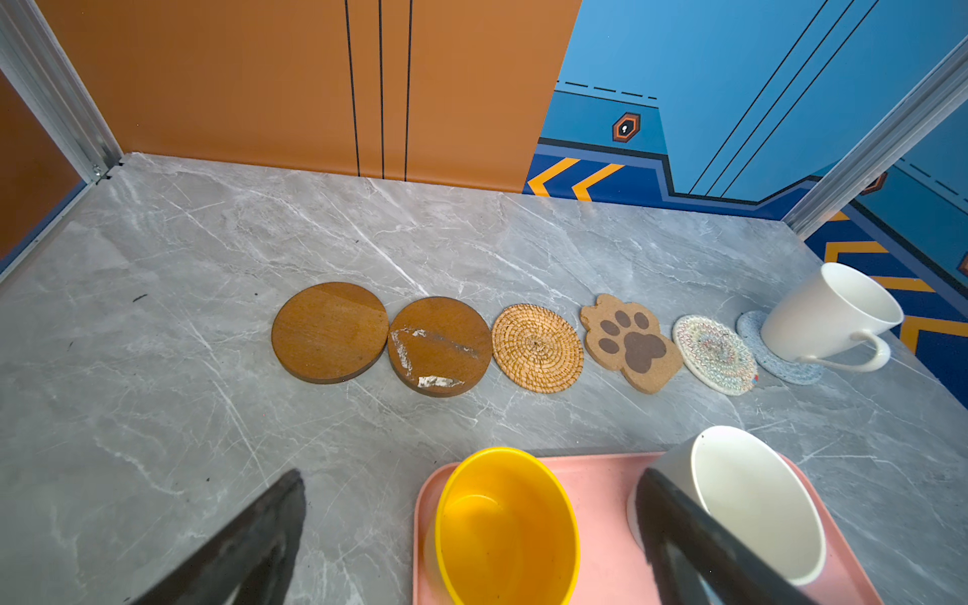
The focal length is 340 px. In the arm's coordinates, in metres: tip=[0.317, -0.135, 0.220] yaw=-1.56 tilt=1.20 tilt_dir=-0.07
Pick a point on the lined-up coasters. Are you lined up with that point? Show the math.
Lined-up coasters: at (536, 347)
Where the gripper would land if lowered vertically: (412, 568)
Gap right in the image ≈ 0.117 m
Gap up in the image ≈ 0.186 m
Image right, in the arm's axes = (cos(yaw), sin(yaw)) = (cos(-1.56), sin(-1.56)) = (0.011, -1.000)
Image up, in the arm's axes = (-sin(yaw), cos(yaw)) = (1.000, 0.011)
Move = gap right × image right + gap up × image up = 0.117 × (0.011, -1.000) + 0.186 × (1.000, 0.011) = (0.187, -0.115) m
Goal = tip + move = (0.317, -0.135) + (0.187, -0.115) = (0.504, -0.250) m
Distance to move = √(0.187² + (-0.115)²) = 0.220 m
Lined up (within 0.02 m)? 0.220 ≥ 0.02, so no
